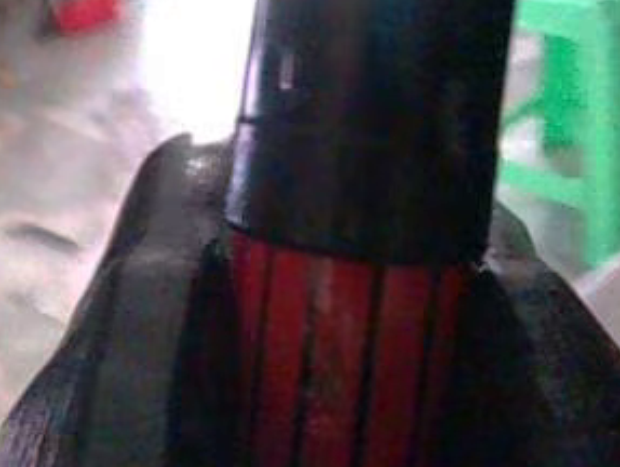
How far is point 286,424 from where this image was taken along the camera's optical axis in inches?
2.84

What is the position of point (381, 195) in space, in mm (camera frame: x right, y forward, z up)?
(6, 72, 3)

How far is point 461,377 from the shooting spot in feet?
0.273

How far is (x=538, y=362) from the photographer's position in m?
0.077

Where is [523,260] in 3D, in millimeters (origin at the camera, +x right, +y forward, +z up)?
(20, 85, -2)

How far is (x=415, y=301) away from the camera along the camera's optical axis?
0.235 feet

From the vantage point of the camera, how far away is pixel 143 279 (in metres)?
0.071

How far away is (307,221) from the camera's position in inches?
2.77

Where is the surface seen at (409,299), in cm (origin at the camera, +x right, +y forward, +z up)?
(0.8, 7.1, -0.5)

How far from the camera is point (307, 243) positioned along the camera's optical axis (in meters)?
0.069

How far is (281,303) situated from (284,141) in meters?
0.013

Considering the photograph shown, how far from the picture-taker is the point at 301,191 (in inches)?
2.81

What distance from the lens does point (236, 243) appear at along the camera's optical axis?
72 mm

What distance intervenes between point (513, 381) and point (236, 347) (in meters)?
0.024
